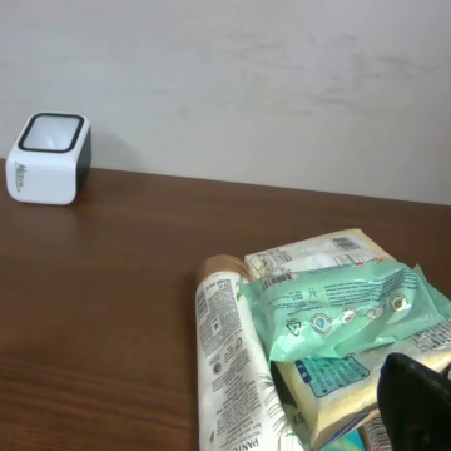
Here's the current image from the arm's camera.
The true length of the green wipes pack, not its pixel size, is 12 cm.
